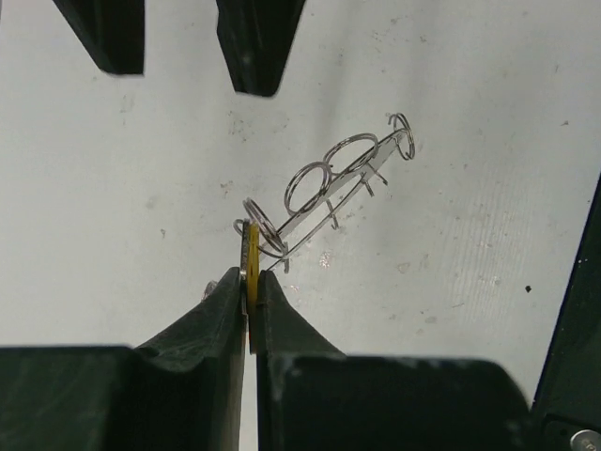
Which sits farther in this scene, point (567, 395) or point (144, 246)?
point (144, 246)

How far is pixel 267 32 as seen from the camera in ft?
0.336

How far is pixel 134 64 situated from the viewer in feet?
0.466

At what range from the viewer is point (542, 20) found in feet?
1.263

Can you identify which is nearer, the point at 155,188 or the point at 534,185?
the point at 534,185

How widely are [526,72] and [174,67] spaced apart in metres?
0.358

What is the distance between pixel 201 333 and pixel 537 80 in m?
0.416

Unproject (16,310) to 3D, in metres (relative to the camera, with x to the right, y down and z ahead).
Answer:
(-0.388, 0.116, 0.518)

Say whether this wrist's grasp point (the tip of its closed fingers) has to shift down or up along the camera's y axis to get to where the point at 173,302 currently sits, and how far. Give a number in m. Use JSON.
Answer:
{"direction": "down", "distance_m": 0.073}

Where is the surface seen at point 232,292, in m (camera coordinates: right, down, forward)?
(-0.020, 0.019, 0.115)

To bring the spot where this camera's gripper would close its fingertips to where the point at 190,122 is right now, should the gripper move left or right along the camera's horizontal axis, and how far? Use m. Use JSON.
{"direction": "left", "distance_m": 0.108}

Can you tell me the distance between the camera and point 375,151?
420mm

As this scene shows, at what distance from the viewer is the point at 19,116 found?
0.498 metres

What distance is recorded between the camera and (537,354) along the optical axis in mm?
405

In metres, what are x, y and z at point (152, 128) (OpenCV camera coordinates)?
(-0.173, -0.113, 0.463)

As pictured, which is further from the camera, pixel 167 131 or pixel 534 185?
pixel 167 131

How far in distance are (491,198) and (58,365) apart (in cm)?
42.4

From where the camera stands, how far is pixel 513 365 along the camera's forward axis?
41.0 centimetres

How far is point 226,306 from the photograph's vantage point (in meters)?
0.102

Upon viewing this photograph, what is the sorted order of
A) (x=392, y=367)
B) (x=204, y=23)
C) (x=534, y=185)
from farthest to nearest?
1. (x=204, y=23)
2. (x=534, y=185)
3. (x=392, y=367)

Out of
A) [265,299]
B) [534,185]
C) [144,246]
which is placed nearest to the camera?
[265,299]

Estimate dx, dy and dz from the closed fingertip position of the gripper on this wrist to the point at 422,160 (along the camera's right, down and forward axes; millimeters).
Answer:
(136, -83, 264)

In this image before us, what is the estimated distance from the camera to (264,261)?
0.448 metres

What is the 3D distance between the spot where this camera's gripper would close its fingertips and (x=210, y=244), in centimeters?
32.2

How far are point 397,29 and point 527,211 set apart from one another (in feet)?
0.704

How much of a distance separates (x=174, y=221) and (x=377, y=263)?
23.4 cm

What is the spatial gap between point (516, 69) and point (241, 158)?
27.8 cm
